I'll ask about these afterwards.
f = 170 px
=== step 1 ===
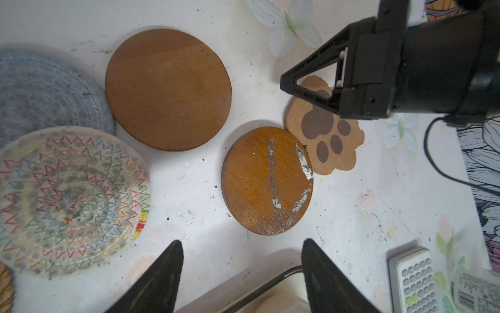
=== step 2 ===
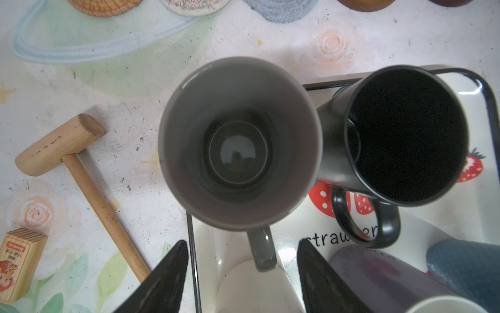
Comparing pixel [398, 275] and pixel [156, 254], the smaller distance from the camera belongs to pixel [398, 275].
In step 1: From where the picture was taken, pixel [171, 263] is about 8 centimetres away.
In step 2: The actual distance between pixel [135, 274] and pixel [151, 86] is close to 19 centimetres.
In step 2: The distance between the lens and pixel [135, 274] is 18 centimetres.
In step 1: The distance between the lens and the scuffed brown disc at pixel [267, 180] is 19 centimetres.
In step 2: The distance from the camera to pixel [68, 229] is 19 centimetres.
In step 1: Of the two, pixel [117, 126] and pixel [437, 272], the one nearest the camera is pixel [117, 126].
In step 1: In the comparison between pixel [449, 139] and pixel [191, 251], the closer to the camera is pixel [191, 251].
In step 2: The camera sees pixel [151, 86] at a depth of 20 centimetres.
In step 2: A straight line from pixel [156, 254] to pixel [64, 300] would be 11 centimetres long.
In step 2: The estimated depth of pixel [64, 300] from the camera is 19 centimetres.
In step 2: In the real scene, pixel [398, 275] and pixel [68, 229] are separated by 32 centimetres, point to point.
